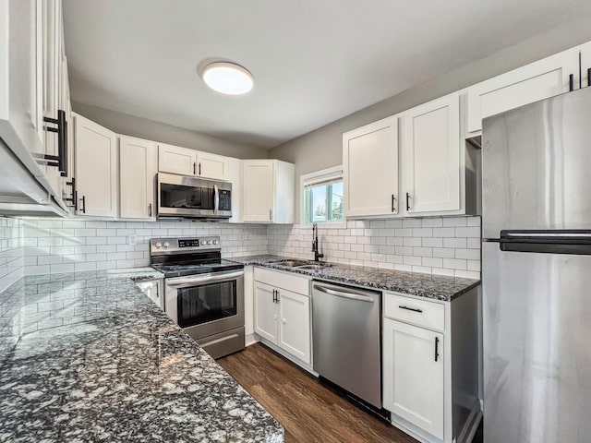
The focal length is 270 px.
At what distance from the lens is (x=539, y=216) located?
1.17m

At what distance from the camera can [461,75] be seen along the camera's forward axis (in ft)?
6.65

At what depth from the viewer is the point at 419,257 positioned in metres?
2.26

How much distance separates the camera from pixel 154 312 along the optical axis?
1.24m

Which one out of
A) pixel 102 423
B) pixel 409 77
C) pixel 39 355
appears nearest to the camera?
pixel 102 423

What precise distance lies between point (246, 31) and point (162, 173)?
1.57 m

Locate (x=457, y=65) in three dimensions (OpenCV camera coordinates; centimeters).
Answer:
(121, -116, 200)

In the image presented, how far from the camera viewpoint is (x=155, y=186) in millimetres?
2662

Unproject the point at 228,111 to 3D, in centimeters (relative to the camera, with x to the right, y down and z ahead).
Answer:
(-68, -112, 273)

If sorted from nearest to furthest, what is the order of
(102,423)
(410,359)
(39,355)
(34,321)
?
(102,423) → (39,355) → (34,321) → (410,359)

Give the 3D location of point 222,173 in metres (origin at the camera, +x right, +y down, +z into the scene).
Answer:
(-0.86, -0.56, 3.15)

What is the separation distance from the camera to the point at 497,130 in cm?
133

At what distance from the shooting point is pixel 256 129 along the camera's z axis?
3.24 meters

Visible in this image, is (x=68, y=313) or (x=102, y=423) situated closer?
(x=102, y=423)

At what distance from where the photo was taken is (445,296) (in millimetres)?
1519

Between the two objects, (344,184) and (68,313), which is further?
(344,184)

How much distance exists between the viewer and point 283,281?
2631mm

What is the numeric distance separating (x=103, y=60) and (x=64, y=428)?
7.45 feet

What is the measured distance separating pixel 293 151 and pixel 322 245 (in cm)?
135

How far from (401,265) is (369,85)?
1.58m

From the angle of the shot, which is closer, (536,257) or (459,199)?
(536,257)

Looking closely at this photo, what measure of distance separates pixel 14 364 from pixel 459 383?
6.79ft

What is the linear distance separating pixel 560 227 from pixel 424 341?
0.92 m
